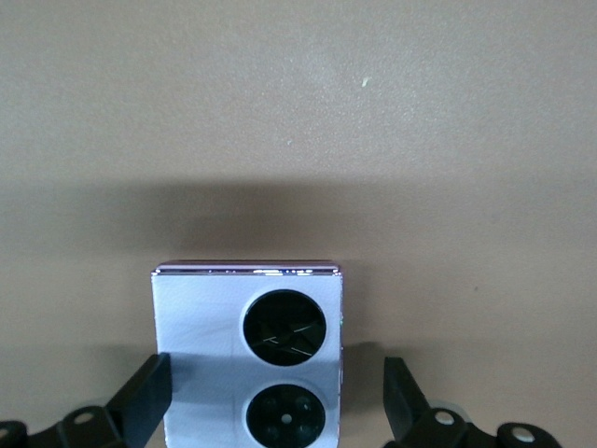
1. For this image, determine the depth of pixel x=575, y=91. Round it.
0.14 metres
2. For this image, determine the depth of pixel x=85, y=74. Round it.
0.13 metres
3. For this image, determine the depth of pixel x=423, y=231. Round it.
0.15 metres
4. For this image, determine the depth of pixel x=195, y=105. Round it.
0.14 metres
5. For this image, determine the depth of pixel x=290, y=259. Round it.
0.15 metres
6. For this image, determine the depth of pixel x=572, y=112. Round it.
0.14 metres
